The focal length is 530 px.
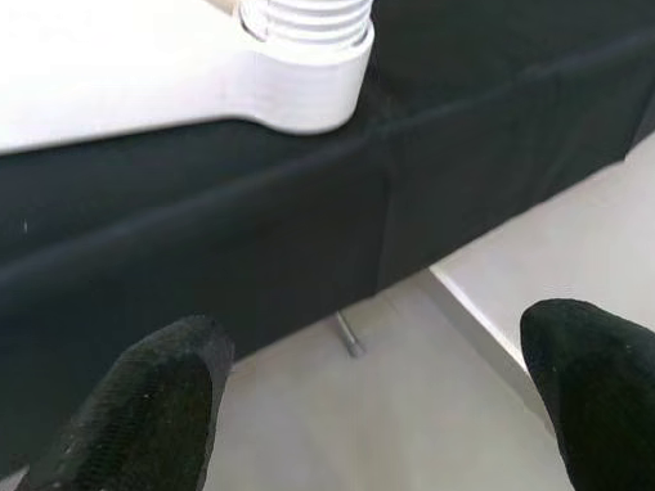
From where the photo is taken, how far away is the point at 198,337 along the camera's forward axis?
0.290 ft

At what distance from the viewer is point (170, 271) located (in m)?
0.234

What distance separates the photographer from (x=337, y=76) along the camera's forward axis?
0.211 m

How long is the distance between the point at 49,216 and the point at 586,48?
0.312m

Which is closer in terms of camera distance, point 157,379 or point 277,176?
point 157,379

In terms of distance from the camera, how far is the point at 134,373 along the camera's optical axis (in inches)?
2.87

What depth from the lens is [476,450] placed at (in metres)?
0.858

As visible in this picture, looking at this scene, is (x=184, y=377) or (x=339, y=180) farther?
(x=339, y=180)

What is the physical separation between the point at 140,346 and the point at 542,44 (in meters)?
0.318

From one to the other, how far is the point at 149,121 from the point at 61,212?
0.050 meters

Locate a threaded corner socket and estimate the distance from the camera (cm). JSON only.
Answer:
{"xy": [309, 36], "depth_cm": 19.8}

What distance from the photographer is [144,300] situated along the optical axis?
237 mm

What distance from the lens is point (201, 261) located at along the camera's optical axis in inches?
9.48

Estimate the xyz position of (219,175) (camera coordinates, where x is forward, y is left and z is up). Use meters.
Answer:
(0.225, 0.046, 0.029)

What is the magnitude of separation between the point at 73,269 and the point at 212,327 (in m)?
0.135

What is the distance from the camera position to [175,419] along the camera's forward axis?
0.240 ft

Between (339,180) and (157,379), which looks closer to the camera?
(157,379)

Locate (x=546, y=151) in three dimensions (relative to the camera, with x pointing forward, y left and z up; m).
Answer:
(0.350, -0.147, 0.063)
